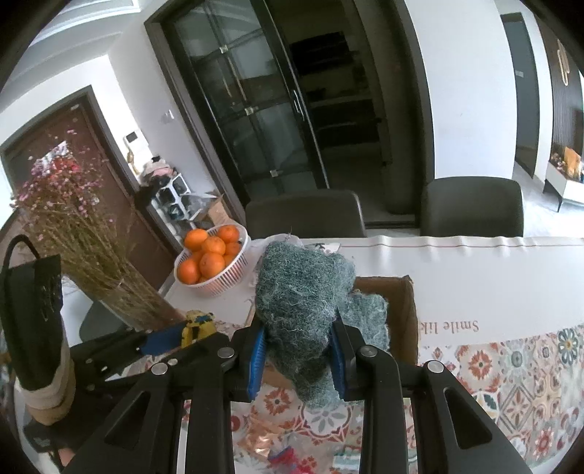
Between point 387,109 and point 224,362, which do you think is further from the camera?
point 387,109

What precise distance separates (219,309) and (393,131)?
143.1 cm

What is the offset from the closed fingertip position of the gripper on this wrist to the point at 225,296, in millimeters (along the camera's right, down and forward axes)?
(-194, 89, 458)

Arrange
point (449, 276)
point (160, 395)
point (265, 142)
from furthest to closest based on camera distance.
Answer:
1. point (265, 142)
2. point (449, 276)
3. point (160, 395)

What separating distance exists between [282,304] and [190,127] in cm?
173.4

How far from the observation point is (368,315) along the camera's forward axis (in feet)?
0.376

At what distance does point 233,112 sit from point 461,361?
1.730 meters

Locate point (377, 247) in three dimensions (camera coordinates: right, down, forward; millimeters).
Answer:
(211, -9, 549)

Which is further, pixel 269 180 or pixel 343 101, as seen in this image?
pixel 343 101

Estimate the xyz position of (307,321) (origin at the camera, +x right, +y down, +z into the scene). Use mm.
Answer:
(5, 29, 91)

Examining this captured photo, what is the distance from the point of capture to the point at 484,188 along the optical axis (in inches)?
17.80

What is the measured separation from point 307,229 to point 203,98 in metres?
1.397

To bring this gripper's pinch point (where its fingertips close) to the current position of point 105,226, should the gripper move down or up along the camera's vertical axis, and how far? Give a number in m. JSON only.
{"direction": "up", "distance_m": 0.084}

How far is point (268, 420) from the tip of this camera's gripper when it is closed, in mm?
339

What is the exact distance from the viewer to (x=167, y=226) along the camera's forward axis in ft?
6.193

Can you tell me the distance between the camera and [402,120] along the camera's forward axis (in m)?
1.142

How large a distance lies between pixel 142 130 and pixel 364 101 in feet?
8.523

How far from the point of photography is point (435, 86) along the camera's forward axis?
0.752 m

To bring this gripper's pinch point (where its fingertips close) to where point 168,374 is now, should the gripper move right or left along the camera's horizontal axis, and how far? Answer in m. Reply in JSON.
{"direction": "left", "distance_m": 0.048}

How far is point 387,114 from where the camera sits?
1161mm

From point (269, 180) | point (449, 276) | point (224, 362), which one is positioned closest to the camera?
point (224, 362)

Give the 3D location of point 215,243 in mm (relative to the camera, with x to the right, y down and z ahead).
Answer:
(-219, -20, 590)

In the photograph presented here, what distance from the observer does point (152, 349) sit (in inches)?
5.50

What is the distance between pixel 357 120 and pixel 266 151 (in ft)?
6.003

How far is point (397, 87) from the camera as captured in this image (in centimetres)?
99.4

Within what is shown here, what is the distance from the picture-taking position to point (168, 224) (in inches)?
73.89

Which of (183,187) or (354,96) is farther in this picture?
(354,96)
